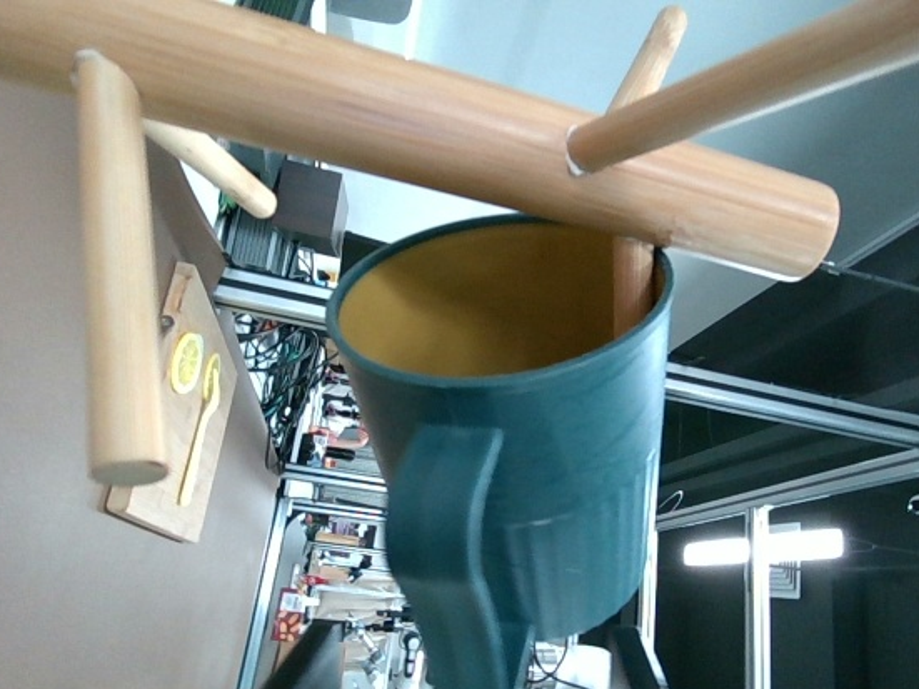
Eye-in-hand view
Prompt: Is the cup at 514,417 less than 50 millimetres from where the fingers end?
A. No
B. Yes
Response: A.

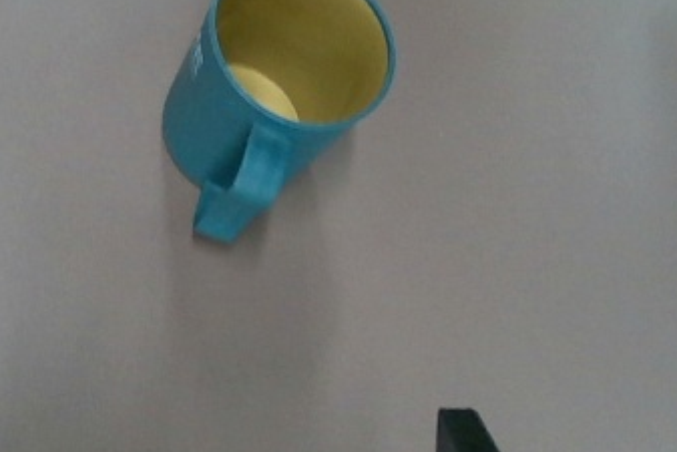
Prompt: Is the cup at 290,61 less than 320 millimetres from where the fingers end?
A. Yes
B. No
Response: A.

